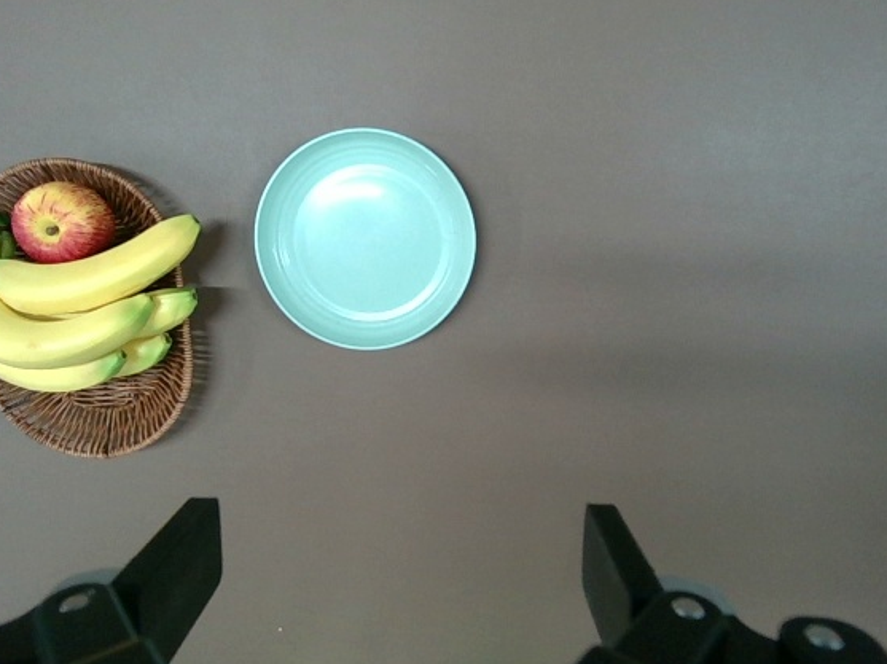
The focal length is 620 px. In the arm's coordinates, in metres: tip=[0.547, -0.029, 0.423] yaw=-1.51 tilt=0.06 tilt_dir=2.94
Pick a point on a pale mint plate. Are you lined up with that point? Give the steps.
Pale mint plate: at (365, 233)
Where the gripper would land: (438, 308)
Offset right in the picture: about -0.066 m
Offset up in the picture: about 0.070 m
Picture right, in the arm's axes = (cos(yaw), sin(yaw)) = (cos(-1.51), sin(-1.51)) = (0.061, -0.998)
Picture up, in the arm's axes = (-sin(yaw), cos(yaw)) = (0.998, 0.061)
Move = offset right * picture right + offset up * picture up = -0.066 * (0.061, -0.998) + 0.070 * (0.998, 0.061) = (0.066, 0.070) m
Target = tip + move = (0.547, -0.029) + (0.066, 0.070) = (0.613, 0.041) m
Length of the move = sqrt(0.066^2 + 0.070^2) = 0.096 m
Lined up (within 0.02 m)? 0.096 >= 0.02, so no
